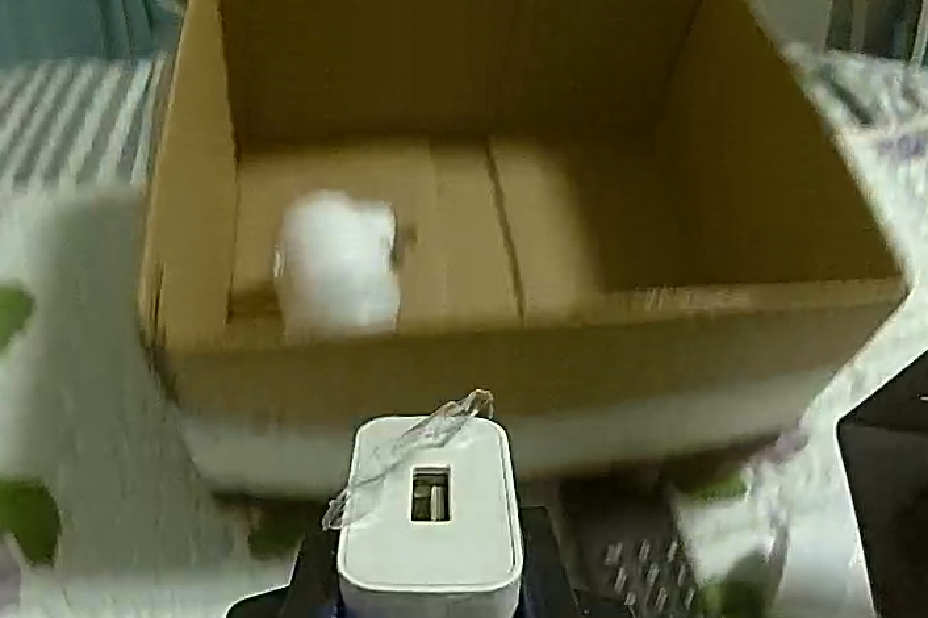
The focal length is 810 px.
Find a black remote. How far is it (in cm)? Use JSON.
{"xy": [634, 566], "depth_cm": 25.3}
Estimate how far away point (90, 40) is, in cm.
195.9
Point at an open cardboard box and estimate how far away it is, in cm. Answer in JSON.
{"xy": [522, 165], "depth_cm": 37.7}
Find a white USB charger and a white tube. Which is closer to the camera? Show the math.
White USB charger: at (430, 585), depth ≈ 9.4 cm
White tube: at (818, 572), depth ≈ 23.3 cm
Compare the depths: 9.4 < 23.3
Closer: white USB charger
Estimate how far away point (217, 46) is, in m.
0.306
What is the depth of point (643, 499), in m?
0.274
